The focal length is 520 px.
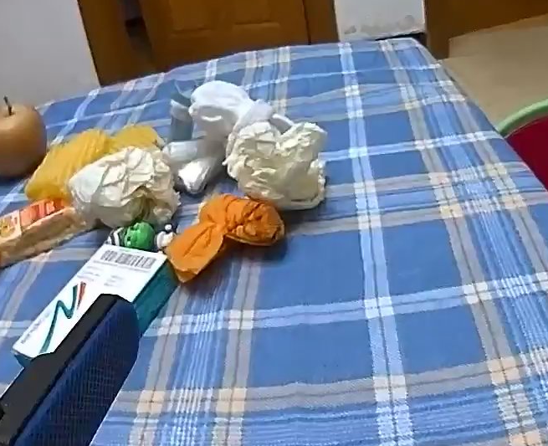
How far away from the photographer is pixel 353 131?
39.0 centimetres

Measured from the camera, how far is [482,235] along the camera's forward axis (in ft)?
0.859

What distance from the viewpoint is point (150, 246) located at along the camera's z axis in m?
0.297

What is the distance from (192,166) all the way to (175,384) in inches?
6.58

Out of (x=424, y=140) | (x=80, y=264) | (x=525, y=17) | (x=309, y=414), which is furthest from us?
(x=525, y=17)

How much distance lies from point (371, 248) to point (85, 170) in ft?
0.572

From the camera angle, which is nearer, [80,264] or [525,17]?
[80,264]

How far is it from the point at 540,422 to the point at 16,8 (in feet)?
7.108

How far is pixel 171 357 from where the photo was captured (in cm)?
23.9

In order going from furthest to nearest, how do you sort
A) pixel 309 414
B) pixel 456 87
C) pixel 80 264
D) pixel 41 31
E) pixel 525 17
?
pixel 525 17
pixel 41 31
pixel 456 87
pixel 80 264
pixel 309 414

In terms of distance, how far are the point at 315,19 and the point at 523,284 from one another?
6.159 ft

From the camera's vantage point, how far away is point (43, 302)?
0.287m

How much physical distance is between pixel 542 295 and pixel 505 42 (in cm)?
214.4

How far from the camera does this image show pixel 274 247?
29.2cm

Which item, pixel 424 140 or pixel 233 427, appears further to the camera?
pixel 424 140

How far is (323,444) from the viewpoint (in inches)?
7.36

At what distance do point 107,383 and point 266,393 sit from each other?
0.121 m

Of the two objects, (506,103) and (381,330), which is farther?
(506,103)

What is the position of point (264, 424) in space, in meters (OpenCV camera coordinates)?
(-0.006, 0.082, 0.200)

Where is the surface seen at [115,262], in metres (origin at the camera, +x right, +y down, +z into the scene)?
(-0.088, 0.023, 0.276)

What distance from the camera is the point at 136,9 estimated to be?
2.389 meters

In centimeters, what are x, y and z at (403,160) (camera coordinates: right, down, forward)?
(8.8, -4.2, 34.2)

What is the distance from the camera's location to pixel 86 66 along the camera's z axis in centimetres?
193.0
